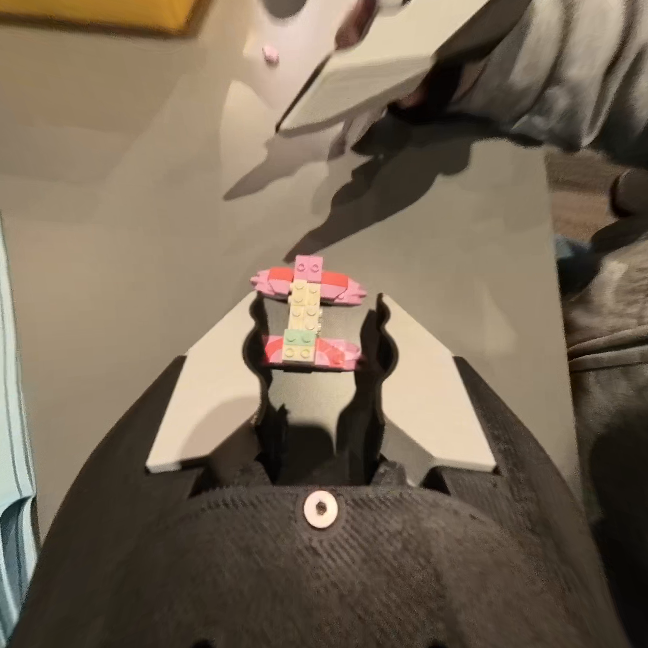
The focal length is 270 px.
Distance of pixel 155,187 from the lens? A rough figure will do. Roughly 8 inches.
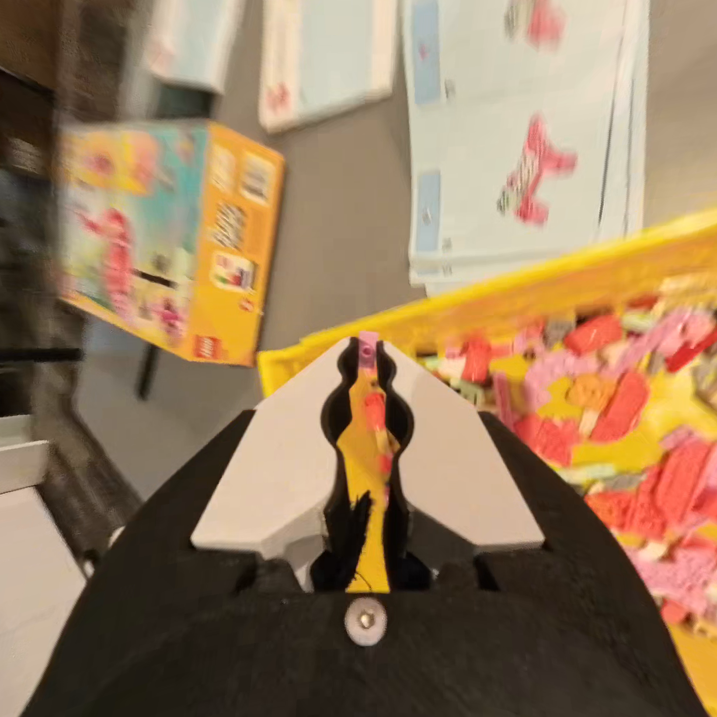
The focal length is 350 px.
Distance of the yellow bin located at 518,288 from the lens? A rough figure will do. Roughly 6 inches.
